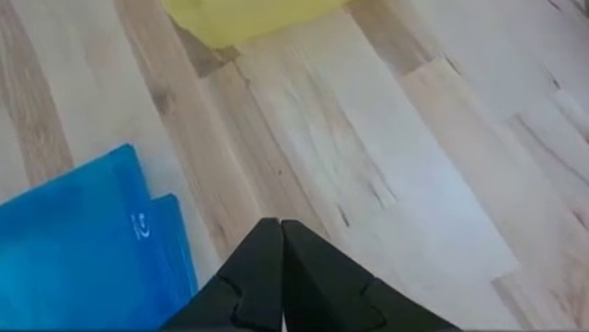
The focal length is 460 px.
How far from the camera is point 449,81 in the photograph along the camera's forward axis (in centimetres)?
34.3

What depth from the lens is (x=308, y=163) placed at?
1.128 ft

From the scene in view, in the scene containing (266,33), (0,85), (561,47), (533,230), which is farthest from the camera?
(0,85)

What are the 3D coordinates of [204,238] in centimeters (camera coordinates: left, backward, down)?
(6.9, -34.2, 5.4)

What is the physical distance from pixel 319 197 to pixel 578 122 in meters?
0.17

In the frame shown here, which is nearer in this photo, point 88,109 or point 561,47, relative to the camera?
point 561,47

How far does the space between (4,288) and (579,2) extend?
1.545 feet

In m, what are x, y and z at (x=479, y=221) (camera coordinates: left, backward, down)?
(-0.119, -0.316, 0.036)

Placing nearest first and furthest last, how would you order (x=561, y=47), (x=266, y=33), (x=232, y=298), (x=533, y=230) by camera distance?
(x=232, y=298), (x=533, y=230), (x=561, y=47), (x=266, y=33)

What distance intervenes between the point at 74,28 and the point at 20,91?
79 mm

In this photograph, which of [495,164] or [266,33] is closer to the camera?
[495,164]

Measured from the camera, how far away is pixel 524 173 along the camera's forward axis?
32.0cm

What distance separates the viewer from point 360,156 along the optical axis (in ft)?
1.11

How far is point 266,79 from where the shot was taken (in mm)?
367

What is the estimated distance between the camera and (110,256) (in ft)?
1.08

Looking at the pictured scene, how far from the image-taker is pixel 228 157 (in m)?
0.35

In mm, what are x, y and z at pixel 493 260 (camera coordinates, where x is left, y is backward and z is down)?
(-124, -309, 60)

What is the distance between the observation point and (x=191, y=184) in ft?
1.16

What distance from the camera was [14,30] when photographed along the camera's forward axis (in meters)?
0.43

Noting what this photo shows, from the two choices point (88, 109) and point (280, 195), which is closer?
point (280, 195)

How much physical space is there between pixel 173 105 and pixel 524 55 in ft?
0.87

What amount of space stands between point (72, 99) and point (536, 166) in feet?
1.21

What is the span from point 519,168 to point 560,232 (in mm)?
45
